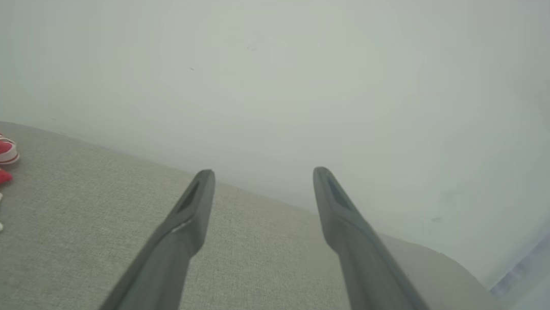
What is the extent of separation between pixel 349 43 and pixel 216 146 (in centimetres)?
39.5

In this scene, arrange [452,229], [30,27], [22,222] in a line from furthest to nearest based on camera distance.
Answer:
[452,229]
[30,27]
[22,222]

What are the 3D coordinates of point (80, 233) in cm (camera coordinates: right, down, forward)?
(-20.9, 8.4, 26.2)

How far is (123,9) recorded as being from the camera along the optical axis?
19.59 inches

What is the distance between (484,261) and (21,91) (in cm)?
150.4

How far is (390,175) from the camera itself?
71.0 cm

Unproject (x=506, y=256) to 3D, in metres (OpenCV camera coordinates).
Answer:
(0.888, 0.386, 0.905)

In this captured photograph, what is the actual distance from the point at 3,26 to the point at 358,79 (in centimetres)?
77.5

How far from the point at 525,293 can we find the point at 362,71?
3.557ft

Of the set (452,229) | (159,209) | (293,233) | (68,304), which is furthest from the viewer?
(452,229)

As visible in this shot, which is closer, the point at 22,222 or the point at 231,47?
the point at 22,222

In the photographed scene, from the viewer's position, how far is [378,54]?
0.583m

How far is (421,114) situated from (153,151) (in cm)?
69.2

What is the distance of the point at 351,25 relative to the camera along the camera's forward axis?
1.819 ft

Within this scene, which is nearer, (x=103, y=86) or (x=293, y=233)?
(x=293, y=233)

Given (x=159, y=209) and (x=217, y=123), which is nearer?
(x=159, y=209)

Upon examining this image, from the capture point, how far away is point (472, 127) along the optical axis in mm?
683

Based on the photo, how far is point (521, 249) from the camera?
35.51 inches

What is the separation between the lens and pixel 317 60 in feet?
1.884

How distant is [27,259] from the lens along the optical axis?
0.216 m

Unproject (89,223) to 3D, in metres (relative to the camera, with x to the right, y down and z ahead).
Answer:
(-0.210, 0.078, 0.276)

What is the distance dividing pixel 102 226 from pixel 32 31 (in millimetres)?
501

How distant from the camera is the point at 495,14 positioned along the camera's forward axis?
0.576 m
